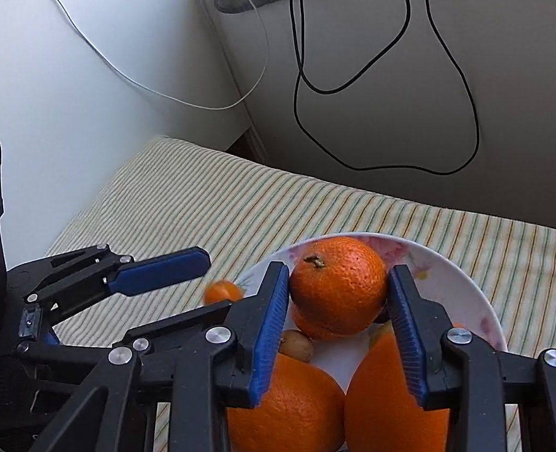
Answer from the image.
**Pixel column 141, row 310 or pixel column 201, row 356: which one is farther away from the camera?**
pixel column 141, row 310

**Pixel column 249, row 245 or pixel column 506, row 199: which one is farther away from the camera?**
pixel column 506, row 199

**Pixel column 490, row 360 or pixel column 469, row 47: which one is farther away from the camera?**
pixel column 469, row 47

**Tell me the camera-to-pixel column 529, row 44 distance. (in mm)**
about 222 millimeters

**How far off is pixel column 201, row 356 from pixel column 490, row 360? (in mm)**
about 70 millimeters

